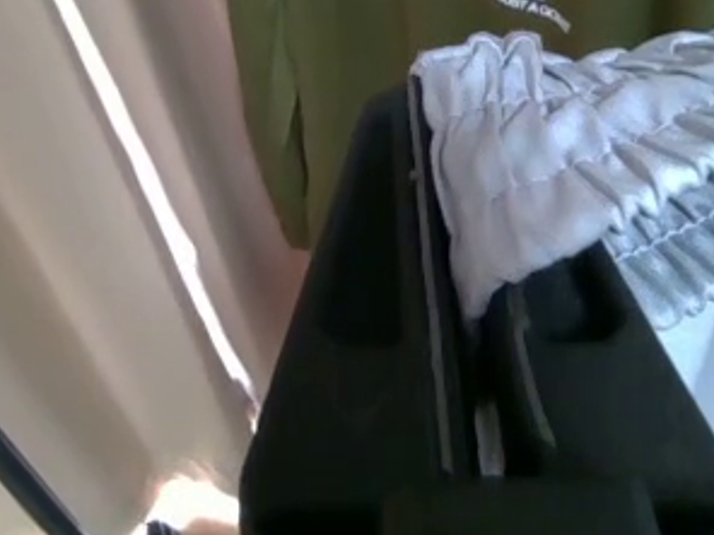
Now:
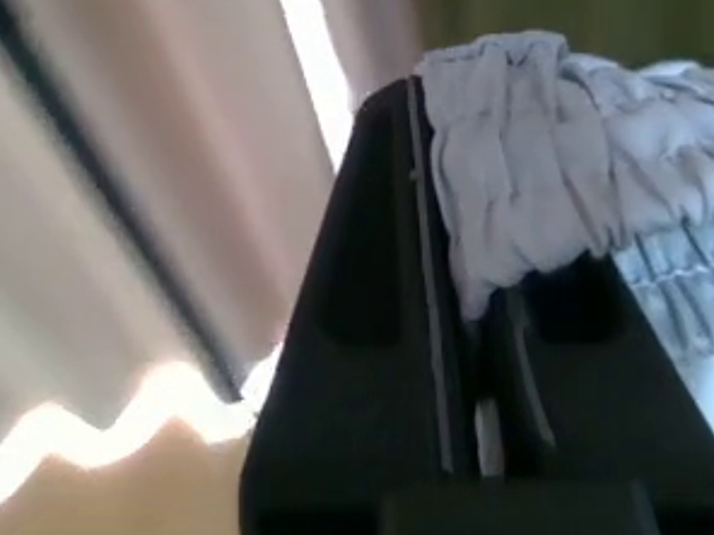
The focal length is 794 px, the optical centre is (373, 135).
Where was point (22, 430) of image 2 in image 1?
out of view
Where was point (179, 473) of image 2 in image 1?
out of view
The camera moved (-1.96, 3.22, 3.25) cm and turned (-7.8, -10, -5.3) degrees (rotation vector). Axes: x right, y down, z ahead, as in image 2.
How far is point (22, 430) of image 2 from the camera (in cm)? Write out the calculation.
Match in image 1: out of view, so can't triangulate
Depth by eye ≈ 103.8 cm
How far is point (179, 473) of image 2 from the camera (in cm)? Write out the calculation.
Match in image 1: out of view, so can't triangulate
Depth by eye ≈ 98.9 cm
